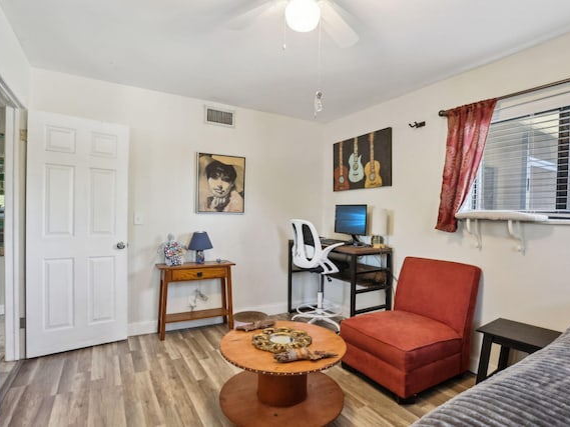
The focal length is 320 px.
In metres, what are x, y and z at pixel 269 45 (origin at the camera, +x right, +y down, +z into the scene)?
(-0.11, -1.20, 2.28)

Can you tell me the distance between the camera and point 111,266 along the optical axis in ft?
9.58

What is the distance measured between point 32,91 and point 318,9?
2591 mm

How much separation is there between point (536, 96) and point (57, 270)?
153 inches

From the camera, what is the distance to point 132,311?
315cm

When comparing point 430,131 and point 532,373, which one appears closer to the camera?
point 532,373

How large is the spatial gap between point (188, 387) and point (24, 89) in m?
2.62

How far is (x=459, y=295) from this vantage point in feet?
7.61

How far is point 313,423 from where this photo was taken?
167cm

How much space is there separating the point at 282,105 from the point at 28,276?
2.82m

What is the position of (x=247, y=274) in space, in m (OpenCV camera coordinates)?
(-0.43, 0.71, 3.72)

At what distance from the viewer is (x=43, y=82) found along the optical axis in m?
2.79

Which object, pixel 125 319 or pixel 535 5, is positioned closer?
pixel 535 5

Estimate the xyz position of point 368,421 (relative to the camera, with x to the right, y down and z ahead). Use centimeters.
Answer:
(49, 121, 185)

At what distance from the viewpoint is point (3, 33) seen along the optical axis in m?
2.04

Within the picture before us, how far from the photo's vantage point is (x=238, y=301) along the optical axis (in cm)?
369

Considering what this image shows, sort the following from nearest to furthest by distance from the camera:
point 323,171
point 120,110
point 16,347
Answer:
point 16,347 → point 120,110 → point 323,171

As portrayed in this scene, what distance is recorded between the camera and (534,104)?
2180 mm

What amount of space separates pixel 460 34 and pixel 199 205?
2.69 metres

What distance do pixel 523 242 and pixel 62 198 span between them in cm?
357

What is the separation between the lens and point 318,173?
13.8 ft

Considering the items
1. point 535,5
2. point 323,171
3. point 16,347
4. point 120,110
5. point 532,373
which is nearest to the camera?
point 532,373

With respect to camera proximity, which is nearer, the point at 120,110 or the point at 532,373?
the point at 532,373
